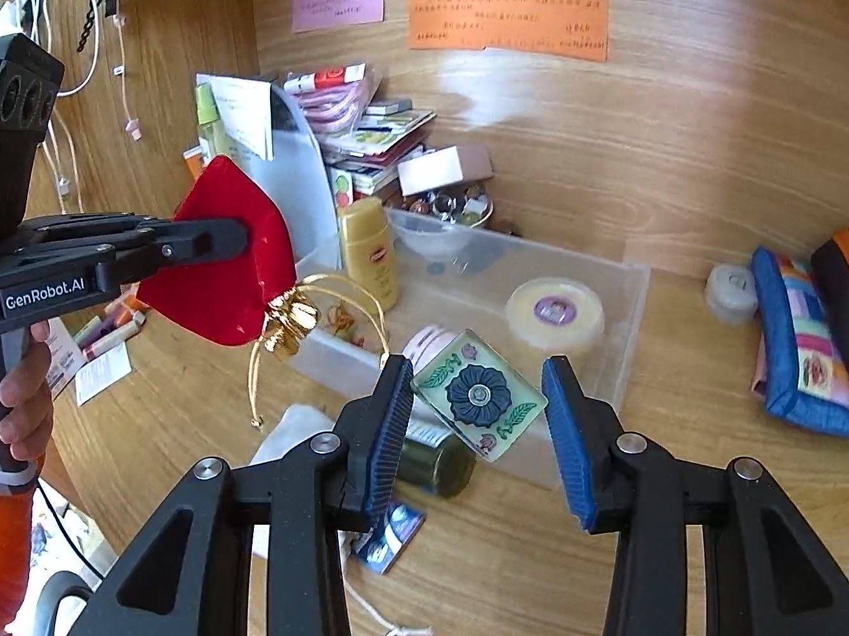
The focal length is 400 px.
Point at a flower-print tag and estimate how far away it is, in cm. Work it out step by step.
Location: (467, 383)
Opposite edges: (437, 355), (520, 433)
Size in pixels = √((520 - 437)² + (433 - 355)²) = 114 px
Actual size ≈ 3.4 cm
Depth = focal length × actual size / size in pixels = 400 × 3.4 / 114 = 11.9 cm
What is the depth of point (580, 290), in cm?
27.8
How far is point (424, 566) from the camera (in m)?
0.184
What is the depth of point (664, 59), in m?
0.295
